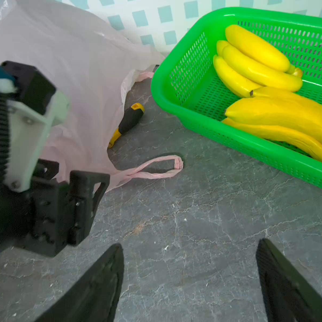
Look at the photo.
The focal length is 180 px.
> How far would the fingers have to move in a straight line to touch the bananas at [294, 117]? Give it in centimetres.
23.7 centimetres.
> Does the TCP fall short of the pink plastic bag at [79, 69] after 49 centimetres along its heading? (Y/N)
N.
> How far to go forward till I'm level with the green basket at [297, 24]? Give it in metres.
0.325 metres.
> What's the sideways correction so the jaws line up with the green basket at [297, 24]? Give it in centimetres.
Right: 19.2 centimetres.
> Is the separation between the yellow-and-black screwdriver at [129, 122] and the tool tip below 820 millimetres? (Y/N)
Y.
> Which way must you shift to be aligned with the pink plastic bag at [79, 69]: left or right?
Left.
